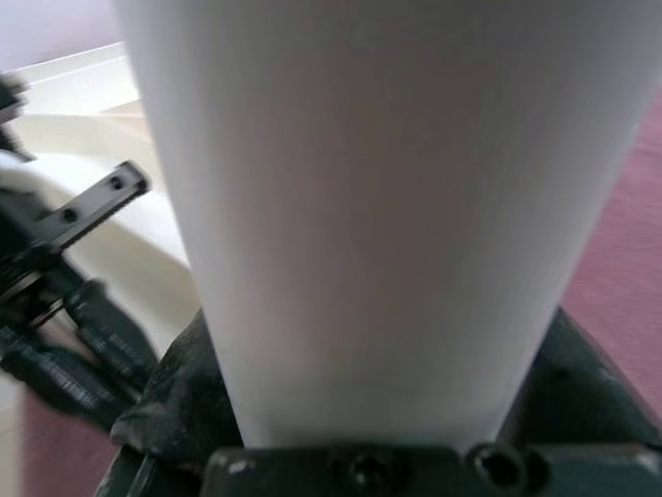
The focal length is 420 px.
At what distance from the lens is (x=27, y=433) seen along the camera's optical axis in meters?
0.188

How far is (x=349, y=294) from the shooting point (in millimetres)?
54

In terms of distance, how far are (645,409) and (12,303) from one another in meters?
0.184

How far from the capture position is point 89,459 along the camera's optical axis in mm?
180

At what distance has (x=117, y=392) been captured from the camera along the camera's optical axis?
0.464ft

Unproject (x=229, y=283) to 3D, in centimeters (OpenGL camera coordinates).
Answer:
(-1.5, -0.6, -6.0)

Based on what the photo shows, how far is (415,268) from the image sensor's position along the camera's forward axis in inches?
2.02

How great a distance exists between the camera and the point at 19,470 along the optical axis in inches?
6.94

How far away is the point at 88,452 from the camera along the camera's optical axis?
18.2 cm

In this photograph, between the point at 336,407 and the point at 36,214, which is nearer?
the point at 336,407

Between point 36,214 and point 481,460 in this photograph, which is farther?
point 36,214

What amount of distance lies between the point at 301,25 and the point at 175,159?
0.025m

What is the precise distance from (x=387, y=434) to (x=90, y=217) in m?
0.153

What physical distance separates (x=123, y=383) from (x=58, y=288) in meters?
0.046

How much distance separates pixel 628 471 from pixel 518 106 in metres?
0.049

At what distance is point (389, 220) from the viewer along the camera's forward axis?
0.159 ft

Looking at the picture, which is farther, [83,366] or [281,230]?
[83,366]

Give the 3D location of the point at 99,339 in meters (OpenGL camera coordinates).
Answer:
(-0.086, -0.035, -0.153)

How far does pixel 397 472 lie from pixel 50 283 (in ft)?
0.510

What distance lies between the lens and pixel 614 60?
42 mm

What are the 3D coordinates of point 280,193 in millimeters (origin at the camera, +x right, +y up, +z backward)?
(-6, 6, -49)
